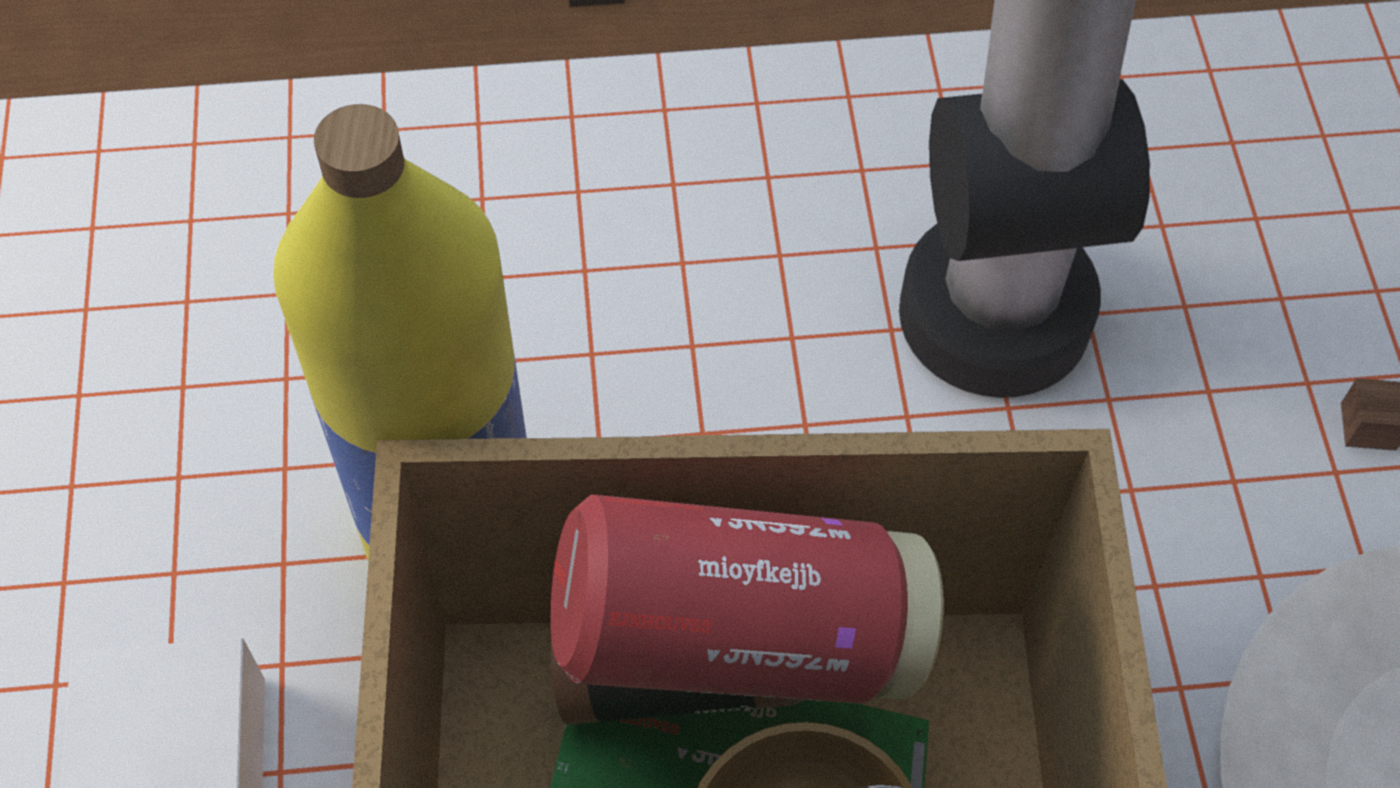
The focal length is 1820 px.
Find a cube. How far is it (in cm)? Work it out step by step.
Pixel: (1372, 414)
Edge pixels: (1370, 379), (1370, 448)
Span in pixels = 448 - 379 = 69 px
Actual span ~ 3.5 cm
Depth = focal length * actual span / span in pixels = 1820 * 3.5 / 69 = 92.3 cm
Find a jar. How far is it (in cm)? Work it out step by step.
Pixel: (743, 602)
Edge pixels: (552, 586), (942, 616)
Span in pixels = sqrt((942 - 552)**2 + (616 - 586)**2) = 391 px
Actual span ~ 15.3 cm
Depth = focal length * actual span / span in pixels = 1820 * 15.3 / 391 = 71.2 cm
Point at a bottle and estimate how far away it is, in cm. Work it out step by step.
Pixel: (394, 304)
Edge pixels: (296, 353), (503, 282)
Span in pixels = sqrt((503 - 296)**2 + (353 - 282)**2) = 219 px
Actual span ~ 8.5 cm
Depth = focal length * actual span / span in pixels = 1820 * 8.5 / 219 = 70.6 cm
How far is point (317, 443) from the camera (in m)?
0.932
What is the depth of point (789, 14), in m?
2.062
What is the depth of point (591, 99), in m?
1.048
